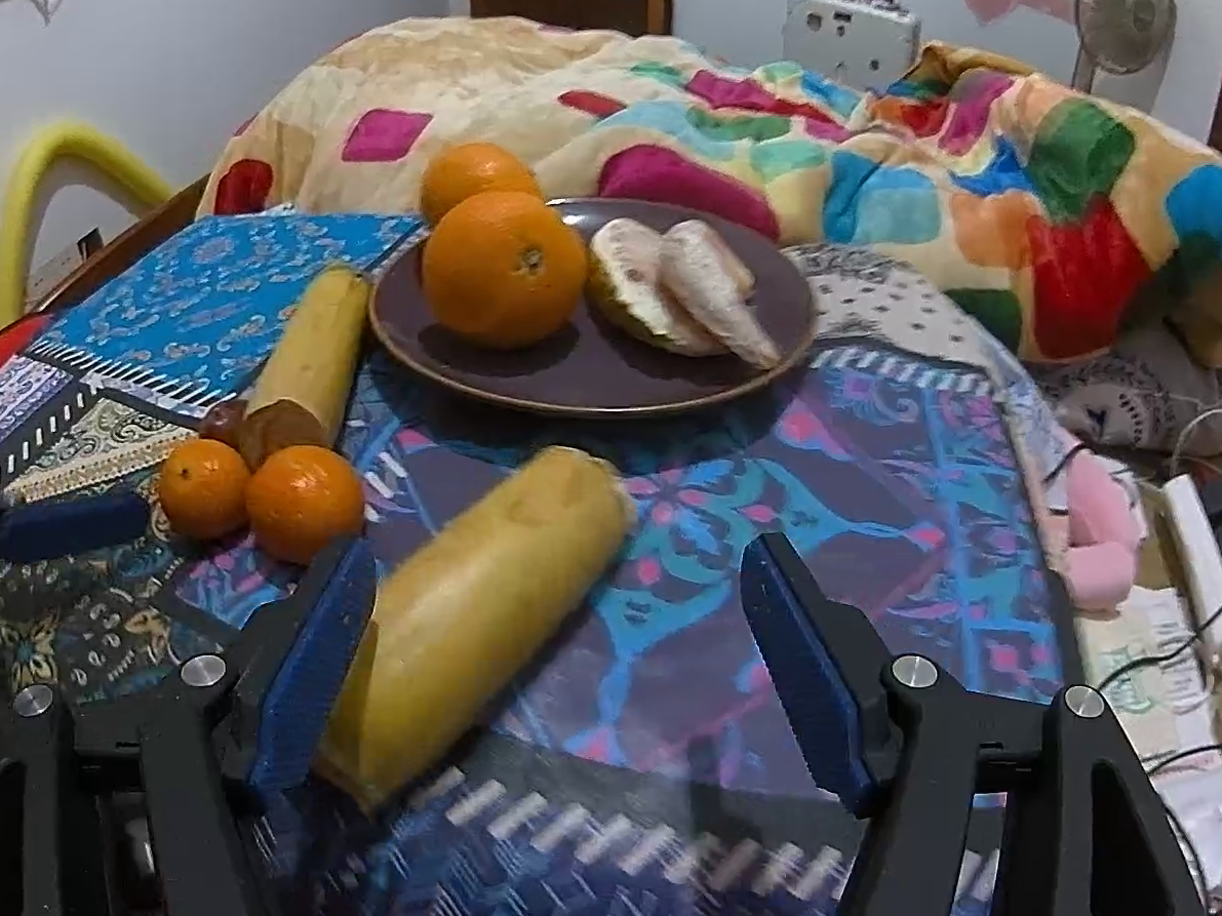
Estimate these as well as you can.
In terms of distance from the viewer, the brown plate at pixel <586, 367> is, compared with the yellow cylinder fruit at pixel <472, 603>, farther.
As the camera sees it, getting the brown plate at pixel <586, 367> to the big orange at pixel <501, 265> takes a move of 1.2 inches left, 1.4 inches up and 0.8 inches back.
The vertical direction in the picture that takes the yellow cylinder fruit at pixel <472, 603> to the big orange at pixel <501, 265> is up.
